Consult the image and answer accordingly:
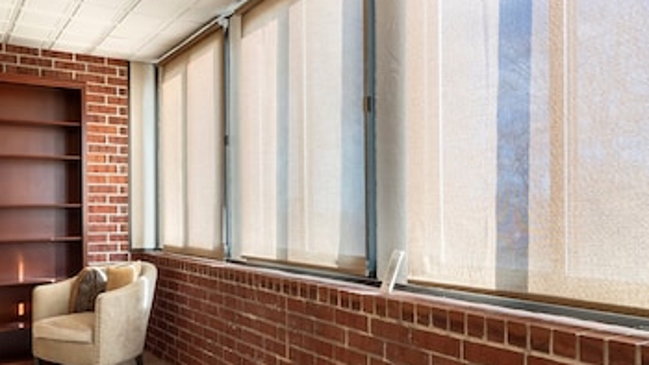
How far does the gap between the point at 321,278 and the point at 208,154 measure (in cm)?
189

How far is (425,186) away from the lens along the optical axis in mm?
2641

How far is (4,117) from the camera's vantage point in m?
4.92

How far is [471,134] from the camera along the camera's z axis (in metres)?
2.43

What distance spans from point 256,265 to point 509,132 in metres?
2.19

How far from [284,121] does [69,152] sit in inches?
103

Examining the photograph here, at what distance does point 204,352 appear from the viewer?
4170 mm

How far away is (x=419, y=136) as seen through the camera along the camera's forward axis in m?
2.67

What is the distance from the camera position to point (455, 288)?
8.10ft

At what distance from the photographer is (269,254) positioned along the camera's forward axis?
3807mm

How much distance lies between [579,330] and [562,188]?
512 millimetres

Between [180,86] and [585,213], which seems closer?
[585,213]

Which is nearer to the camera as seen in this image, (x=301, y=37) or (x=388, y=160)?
(x=388, y=160)

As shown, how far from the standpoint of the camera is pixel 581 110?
2047 mm

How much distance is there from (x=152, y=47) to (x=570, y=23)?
13.1ft

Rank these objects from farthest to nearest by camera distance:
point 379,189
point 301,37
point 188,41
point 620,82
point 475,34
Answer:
point 188,41 → point 301,37 → point 379,189 → point 475,34 → point 620,82

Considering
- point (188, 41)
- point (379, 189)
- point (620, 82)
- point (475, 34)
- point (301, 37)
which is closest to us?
point (620, 82)

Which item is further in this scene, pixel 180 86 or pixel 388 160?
pixel 180 86

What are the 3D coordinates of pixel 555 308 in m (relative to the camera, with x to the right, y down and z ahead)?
(0.80, 0.44, 2.07)

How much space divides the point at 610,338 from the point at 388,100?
4.90 ft

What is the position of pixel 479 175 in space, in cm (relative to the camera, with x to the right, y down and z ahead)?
(61, -3, 239)

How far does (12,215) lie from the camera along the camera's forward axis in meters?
4.99

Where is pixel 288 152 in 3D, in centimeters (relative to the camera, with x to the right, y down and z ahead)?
(-23, -18, 364)
